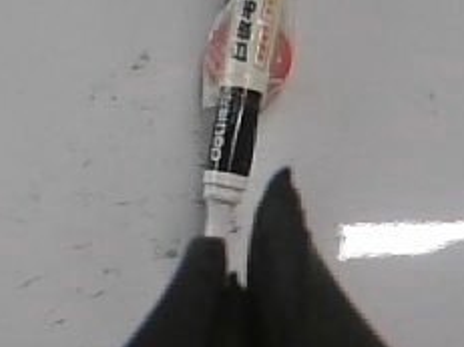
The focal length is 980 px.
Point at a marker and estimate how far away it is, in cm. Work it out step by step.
Location: (250, 41)
Opposite edges: (209, 41), (290, 53)
Apparent span = sqrt((290 - 209)**2 + (53 - 41)**2) = 82 px
Real span ~ 2.8 cm
Distance from the camera = focal length * real span / apparent span = 980 * 2.8 / 82 = 33.5 cm
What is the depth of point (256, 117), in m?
0.319
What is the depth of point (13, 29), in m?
0.350
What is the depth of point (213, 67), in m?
0.332
